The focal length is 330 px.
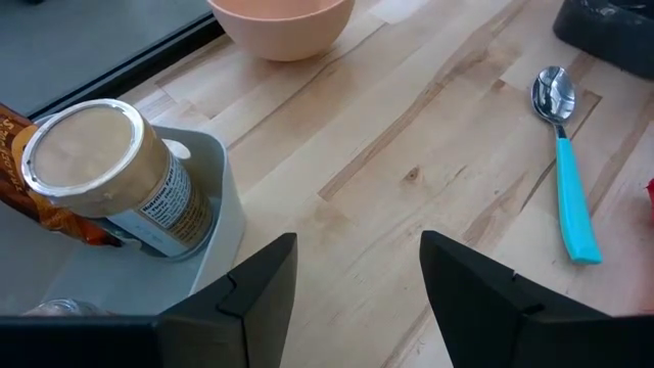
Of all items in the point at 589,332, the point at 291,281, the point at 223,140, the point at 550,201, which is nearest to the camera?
the point at 589,332

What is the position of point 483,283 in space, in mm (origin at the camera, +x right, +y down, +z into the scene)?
(33, 20, 70)

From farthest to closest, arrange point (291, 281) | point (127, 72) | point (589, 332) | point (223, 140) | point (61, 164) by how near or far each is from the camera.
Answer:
point (127, 72)
point (223, 140)
point (61, 164)
point (291, 281)
point (589, 332)

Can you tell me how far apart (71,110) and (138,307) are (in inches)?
5.28

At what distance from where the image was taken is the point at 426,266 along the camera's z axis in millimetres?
100

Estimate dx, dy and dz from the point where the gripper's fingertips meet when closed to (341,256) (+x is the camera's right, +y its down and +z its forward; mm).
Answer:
(-1, 32, 137)

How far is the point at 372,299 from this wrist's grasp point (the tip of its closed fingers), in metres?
0.136

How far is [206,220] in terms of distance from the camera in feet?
0.785

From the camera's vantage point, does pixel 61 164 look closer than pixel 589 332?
No

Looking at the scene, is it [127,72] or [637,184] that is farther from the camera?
[127,72]

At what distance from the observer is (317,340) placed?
0.217m

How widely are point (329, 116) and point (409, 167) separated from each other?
91mm

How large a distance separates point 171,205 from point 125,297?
0.092 metres

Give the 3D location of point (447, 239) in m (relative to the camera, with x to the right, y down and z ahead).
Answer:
(0.035, 0.016, 0.098)

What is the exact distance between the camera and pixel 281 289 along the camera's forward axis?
84mm

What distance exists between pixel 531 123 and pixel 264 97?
257mm

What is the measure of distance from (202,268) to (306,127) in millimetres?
168

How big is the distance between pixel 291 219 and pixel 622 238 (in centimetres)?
25.2

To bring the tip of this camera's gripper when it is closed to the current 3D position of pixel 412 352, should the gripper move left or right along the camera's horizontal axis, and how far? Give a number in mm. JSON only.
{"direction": "right", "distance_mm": 43}

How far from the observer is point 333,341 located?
21.7cm

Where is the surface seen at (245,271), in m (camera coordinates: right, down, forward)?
(-0.019, 0.019, 0.076)

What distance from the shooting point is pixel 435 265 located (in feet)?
0.304

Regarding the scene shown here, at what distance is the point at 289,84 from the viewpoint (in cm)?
33.9

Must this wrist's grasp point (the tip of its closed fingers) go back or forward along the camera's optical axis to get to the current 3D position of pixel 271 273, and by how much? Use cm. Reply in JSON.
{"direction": "back", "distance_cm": 3.3}

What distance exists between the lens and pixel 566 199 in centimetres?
25.2

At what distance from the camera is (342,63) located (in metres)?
0.352

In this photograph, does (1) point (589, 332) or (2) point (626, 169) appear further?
(2) point (626, 169)
